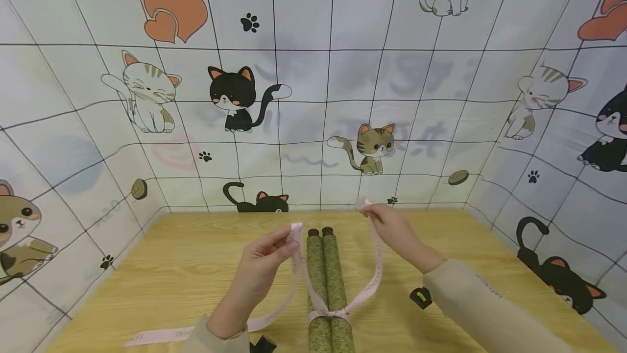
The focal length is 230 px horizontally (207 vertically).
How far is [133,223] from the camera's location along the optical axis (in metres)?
0.597

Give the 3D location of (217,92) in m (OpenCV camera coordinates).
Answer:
(-0.213, -0.218, 0.535)

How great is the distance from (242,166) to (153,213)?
0.986 feet

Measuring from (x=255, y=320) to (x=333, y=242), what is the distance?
0.251m

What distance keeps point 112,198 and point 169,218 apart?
0.591 ft

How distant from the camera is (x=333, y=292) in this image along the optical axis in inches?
18.08

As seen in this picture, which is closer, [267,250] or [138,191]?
[267,250]

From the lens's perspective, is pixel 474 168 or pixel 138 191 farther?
pixel 474 168

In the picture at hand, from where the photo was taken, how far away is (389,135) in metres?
0.633

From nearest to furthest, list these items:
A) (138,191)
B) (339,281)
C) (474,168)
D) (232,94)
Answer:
(339,281) → (232,94) → (138,191) → (474,168)

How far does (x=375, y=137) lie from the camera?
24.99 inches

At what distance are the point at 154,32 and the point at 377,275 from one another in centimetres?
67.8

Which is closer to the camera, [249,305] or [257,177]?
[249,305]

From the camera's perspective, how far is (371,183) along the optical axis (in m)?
0.719

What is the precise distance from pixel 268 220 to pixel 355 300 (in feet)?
1.253

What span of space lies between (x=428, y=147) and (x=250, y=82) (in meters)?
0.513

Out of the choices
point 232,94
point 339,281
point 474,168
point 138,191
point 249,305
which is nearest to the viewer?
point 249,305

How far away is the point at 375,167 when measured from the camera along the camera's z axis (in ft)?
2.257

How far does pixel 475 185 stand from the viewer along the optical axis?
72.1cm

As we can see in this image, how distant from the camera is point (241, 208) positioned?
741 mm

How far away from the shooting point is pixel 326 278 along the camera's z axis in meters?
0.502

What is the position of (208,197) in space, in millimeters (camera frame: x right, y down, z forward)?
(-306, 68, 706)

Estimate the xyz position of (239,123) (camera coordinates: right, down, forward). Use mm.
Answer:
(-178, -153, 589)
